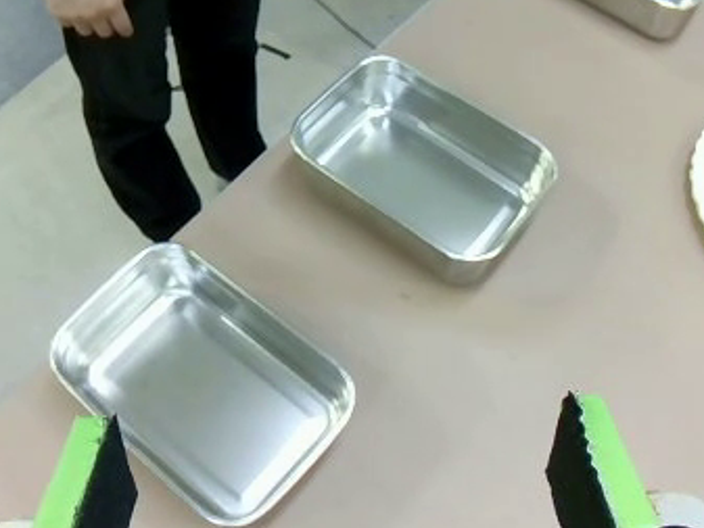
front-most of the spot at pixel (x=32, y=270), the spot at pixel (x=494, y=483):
The spot at pixel (x=494, y=483).
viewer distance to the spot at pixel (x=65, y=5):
0.767 m.
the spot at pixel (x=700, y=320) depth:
0.559 m.
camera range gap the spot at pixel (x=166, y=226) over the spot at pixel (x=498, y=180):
0.840 m.
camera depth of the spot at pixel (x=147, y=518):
0.477 m.
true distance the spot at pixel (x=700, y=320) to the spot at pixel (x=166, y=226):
1.103 m.
